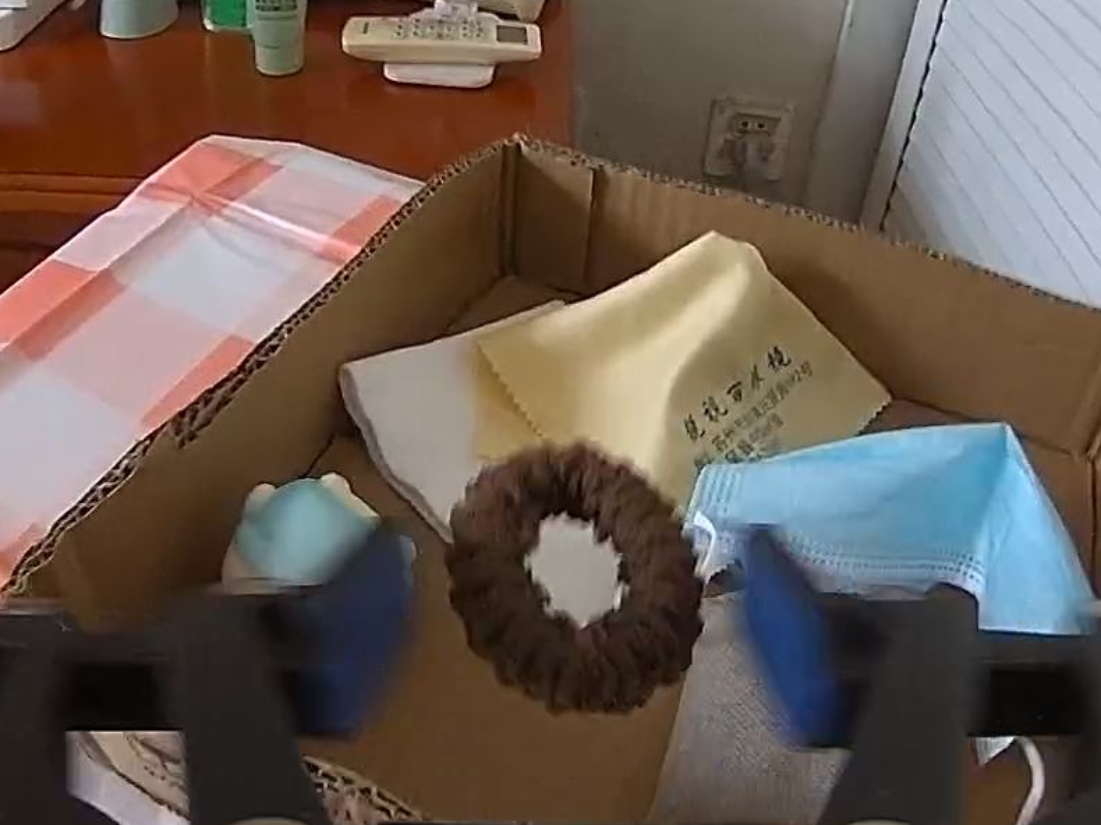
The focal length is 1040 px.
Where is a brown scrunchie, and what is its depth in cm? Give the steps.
Location: (599, 666)
Endpoints: (449, 579), (697, 579)
Span in pixels = 697 - 449 = 248 px
True span ≈ 3.2 cm
Depth = focal length × true span / span in pixels = 1040 × 3.2 / 248 = 13.4 cm
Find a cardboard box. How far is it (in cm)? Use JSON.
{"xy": [523, 226], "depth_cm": 39.4}
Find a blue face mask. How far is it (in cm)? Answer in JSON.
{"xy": [941, 503], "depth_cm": 28.0}
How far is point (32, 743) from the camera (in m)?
0.06
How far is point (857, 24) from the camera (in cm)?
95.1
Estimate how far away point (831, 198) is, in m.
1.07
